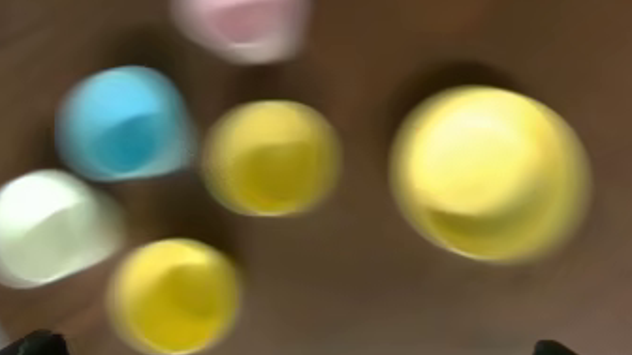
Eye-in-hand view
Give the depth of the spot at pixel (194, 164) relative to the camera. Approximately 494 mm.
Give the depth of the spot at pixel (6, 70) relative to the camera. Approximately 519 mm.
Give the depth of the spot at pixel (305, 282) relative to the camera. Approximately 477 mm.
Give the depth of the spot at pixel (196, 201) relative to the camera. Approximately 491 mm.
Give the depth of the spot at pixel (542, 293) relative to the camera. Approximately 460 mm.
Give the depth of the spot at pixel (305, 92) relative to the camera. Approximately 492 mm.
